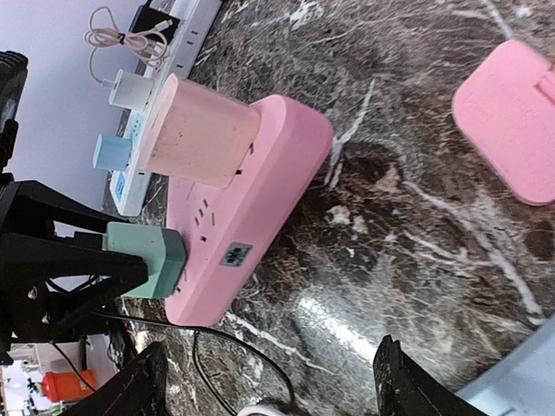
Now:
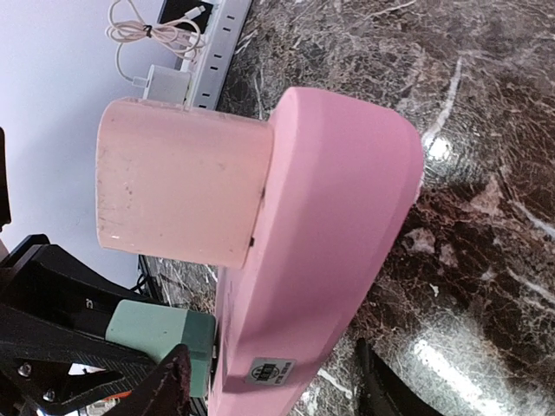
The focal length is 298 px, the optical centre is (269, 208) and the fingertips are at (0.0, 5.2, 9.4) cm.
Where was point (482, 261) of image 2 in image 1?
[385, 227]
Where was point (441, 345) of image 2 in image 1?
[359, 296]
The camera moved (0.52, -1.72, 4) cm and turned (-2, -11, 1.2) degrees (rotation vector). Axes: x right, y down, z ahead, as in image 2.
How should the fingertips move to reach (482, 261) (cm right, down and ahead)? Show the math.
Match in image 1: (385, 227)
Lens distortion: too large to triangulate
Estimated depth ≈ 9.5 cm
Right of the camera ≈ 8.3 cm
Down from the camera ≈ 2.1 cm
From the fingertips = (right, down, depth) - fingertips = (8.3, 2.1, 9.5) - (0.0, 5.2, 9.4) = (8.3, -3.1, 0.1) cm
Is that point where the fingertips would close? no
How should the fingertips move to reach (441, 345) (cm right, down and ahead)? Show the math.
Match in image 1: (359, 296)
Lens distortion: too large to triangulate
Estimated depth ≈ 10.5 cm
Right of the camera ≈ 7.5 cm
Down from the camera ≈ 6.0 cm
From the fingertips = (right, down, depth) - fingertips = (7.5, 6.0, 10.5) - (0.0, 5.2, 9.4) = (7.5, 0.8, 1.1) cm
Is that point where the fingertips would close? no
